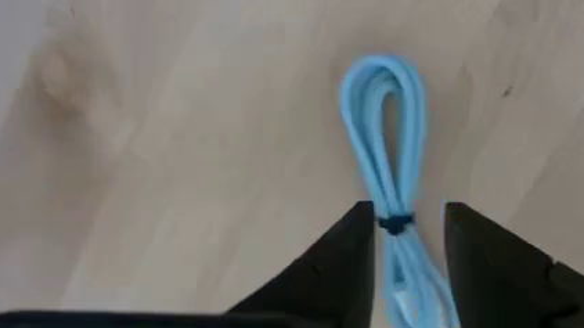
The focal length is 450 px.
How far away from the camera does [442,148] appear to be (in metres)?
0.164

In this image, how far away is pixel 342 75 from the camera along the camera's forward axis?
163mm

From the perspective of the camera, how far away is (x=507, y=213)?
0.547ft

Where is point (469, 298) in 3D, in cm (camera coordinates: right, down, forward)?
(3.3, 2.5, 8.0)

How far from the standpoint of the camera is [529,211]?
0.165m

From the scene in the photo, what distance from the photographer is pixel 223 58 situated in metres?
0.169

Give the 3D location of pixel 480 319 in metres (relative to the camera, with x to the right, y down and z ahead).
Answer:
(0.033, 0.027, 0.074)

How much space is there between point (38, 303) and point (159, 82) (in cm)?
11.0

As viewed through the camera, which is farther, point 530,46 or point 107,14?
point 107,14

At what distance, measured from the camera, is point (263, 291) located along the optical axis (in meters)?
0.065

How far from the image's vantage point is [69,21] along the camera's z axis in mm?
174

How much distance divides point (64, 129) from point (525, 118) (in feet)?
0.577

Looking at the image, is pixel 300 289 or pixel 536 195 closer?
pixel 300 289

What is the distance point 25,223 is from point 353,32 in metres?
0.152

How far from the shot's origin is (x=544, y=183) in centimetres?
16.1

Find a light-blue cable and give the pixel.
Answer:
(385, 152)

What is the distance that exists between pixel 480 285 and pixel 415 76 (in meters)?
0.093

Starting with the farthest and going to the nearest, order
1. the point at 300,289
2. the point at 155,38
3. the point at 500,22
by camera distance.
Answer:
the point at 155,38
the point at 500,22
the point at 300,289
